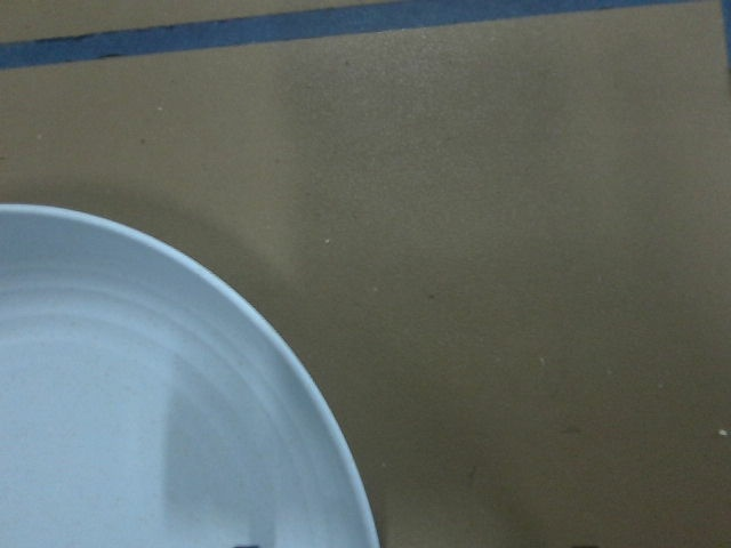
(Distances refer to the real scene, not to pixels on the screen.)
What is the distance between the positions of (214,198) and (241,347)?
0.06 meters

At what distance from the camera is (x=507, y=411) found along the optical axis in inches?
6.43

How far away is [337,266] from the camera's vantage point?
0.567 feet

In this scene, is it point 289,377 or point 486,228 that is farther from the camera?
point 486,228

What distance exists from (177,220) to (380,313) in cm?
7.6

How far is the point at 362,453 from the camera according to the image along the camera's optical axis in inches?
6.56

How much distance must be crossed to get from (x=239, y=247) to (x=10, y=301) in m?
0.08

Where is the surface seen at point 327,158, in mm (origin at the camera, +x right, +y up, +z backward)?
(-13, 38, -177)

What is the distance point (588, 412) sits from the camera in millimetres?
161

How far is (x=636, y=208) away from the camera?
0.544 ft

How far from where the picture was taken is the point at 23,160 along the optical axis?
187 millimetres

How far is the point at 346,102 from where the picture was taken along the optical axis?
178 millimetres

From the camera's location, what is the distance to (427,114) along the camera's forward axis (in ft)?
0.57

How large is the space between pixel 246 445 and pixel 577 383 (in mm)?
104

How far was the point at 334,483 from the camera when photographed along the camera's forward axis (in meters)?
0.15

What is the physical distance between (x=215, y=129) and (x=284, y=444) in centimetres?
10.7

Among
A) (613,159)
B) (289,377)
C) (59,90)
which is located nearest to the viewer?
(289,377)

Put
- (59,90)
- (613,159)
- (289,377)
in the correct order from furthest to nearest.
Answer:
(59,90) → (613,159) → (289,377)

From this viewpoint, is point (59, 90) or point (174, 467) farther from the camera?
point (59, 90)

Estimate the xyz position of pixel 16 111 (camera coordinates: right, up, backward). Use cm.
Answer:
(-12.6, 5.8, -18.9)

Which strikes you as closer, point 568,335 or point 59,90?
point 568,335

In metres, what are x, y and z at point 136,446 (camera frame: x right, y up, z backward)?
(-0.073, -0.056, -0.168)

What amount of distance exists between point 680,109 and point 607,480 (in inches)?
4.65
